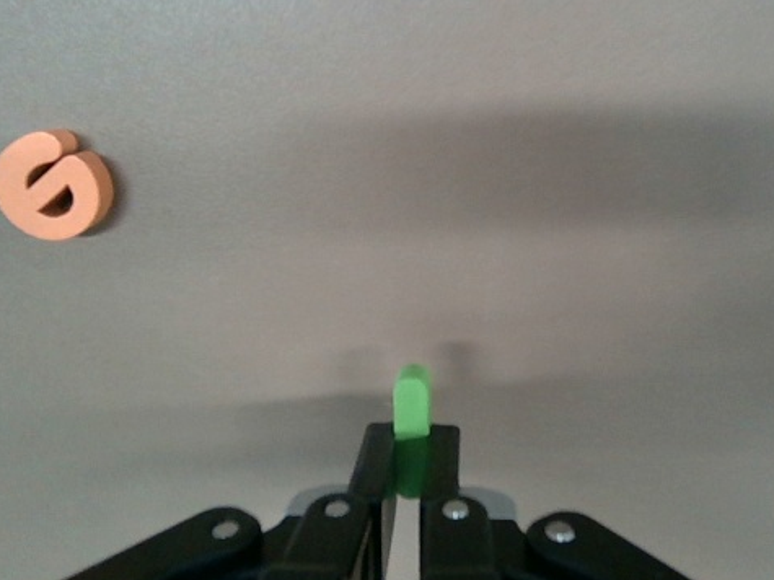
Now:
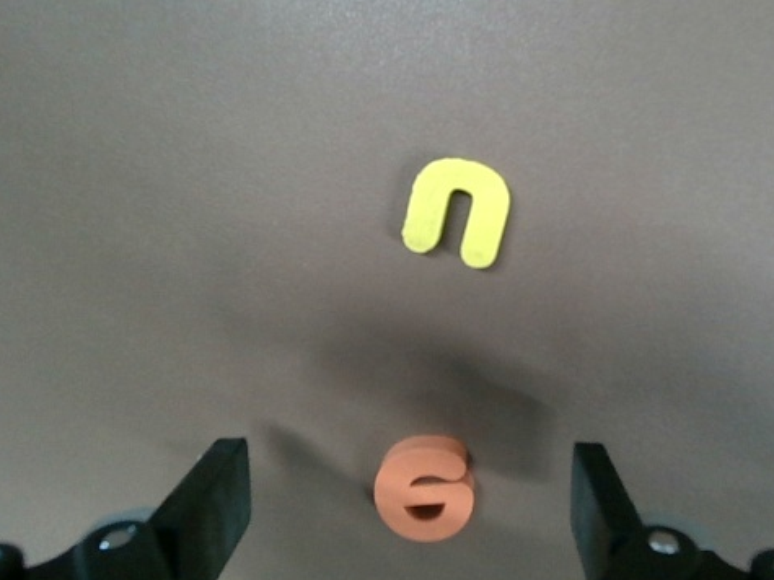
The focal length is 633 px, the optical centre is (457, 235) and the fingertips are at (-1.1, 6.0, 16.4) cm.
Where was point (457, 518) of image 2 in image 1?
[85, 211]
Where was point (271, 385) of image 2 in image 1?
out of view
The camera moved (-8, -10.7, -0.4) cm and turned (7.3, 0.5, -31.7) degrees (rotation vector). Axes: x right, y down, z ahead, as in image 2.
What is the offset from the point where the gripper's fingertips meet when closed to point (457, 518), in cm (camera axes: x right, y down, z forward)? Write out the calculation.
Same point in image 1: (85, 211)
Lens distortion: small
Corrected for the turn = (85, 211) rotated by (-7.3, -0.5, 31.7) degrees = (130, 96)
Parallax in y = 96 - 518 = -422 px
Pixels from centre = 96 - 235 = -139 px
Depth = (focal length * move down - pixels from centre * move ahead) / parallax = (633 * (-10.7) - (-139) * (-0.4)) / (-422) = (-6773.1 - 55.6) / (-422) = -6828.7 / (-422) = 16.2 cm
Right of the camera = (x - centre x) * depth / focal length = (457 - 457) * 16.2 / 633 = 0.0 cm
Down from the camera = (y - centre y) * depth / focal length = (518 - 235) * 16.2 / 633 = 7.2 cm
Offset = (right, down, depth) - fingertips = (0.0, 7.2, 16.2) - (-1.1, 6.0, 16.4) = (1.1, 1.2, -0.2) cm
Between the fingers? maybe
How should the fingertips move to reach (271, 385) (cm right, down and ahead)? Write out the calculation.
Same point in image 1: out of view, so can't triangulate
Depth by eye ≈ 16.6 cm
Right of the camera = (x - centre x) * depth / focal length = (271 - 457) * 16.6 / 633 = -4.9 cm
Down from the camera = (y - centre y) * depth / focal length = (385 - 235) * 16.6 / 633 = 3.9 cm
Offset = (right, down, depth) - fingertips = (-4.9, 3.9, 16.6) - (-1.1, 6.0, 16.4) = (-3.8, -2.1, 0.2) cm
Between the fingers? no
